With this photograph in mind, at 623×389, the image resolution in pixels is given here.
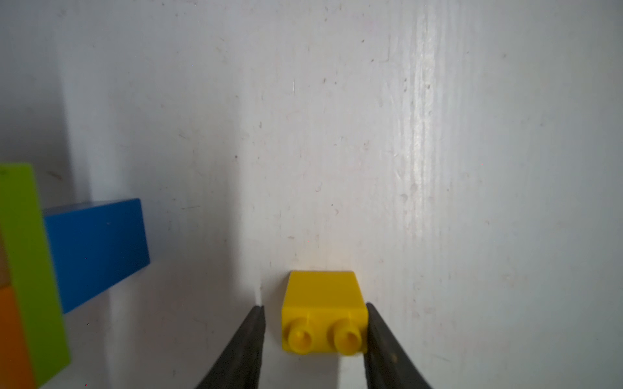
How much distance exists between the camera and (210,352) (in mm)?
114

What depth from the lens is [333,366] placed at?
11.2cm

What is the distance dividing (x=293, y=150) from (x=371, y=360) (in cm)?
8.5

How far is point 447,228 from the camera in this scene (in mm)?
102

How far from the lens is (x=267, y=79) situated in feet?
0.32

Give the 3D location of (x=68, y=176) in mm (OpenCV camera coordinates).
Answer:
(-118, -6, 107)

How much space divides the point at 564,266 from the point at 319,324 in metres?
0.12

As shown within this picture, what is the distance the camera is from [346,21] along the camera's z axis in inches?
3.72

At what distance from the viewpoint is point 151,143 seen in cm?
10.4

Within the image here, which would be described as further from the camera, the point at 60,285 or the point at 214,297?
the point at 214,297

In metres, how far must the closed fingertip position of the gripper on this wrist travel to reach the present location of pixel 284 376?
0.05

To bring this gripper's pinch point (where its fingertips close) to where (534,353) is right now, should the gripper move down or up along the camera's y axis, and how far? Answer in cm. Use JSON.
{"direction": "down", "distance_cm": 2.5}

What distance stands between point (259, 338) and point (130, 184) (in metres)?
0.09

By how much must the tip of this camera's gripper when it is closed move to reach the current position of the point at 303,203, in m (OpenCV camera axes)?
(-0.003, -0.045, 0.009)

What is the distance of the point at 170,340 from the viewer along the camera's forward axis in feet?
0.38

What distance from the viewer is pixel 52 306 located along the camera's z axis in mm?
70

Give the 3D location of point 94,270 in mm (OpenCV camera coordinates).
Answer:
(-83, 29, 84)

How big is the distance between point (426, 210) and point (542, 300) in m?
0.07

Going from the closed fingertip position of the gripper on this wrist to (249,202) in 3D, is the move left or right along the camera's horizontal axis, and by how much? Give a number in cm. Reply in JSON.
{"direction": "left", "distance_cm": 2.9}

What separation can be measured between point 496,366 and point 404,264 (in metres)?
0.07

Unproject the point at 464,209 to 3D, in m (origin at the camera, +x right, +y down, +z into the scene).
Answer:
(0.071, 0.008, 0.101)

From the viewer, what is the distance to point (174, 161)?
10.4 cm

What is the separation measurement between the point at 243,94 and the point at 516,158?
126 millimetres

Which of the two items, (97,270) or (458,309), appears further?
(458,309)
